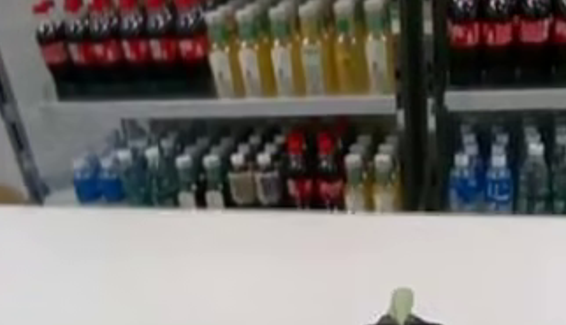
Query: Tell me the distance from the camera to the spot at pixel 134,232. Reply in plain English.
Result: Relative to the camera, the spot at pixel 134,232 sits at a depth of 63.2 cm.
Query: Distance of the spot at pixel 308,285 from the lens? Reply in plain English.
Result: The distance between the lens and the spot at pixel 308,285 is 48.8 cm.
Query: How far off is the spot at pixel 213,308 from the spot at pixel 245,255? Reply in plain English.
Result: From the spot at pixel 245,255 to the spot at pixel 213,308 it is 8.0 cm.
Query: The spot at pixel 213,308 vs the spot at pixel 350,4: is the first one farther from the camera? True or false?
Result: False.
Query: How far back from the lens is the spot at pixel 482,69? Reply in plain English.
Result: In this image, the depth of the spot at pixel 482,69 is roughly 121.1 cm.
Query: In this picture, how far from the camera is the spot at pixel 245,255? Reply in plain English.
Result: From where the picture was taken, the spot at pixel 245,255 is about 55.3 cm away.
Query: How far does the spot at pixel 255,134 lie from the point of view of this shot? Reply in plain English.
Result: The z-distance from the camera to the spot at pixel 255,134 is 161.2 cm.
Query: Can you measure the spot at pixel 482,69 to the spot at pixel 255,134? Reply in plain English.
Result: The 3D distance between the spot at pixel 482,69 and the spot at pixel 255,134 comes to 64.7 cm.
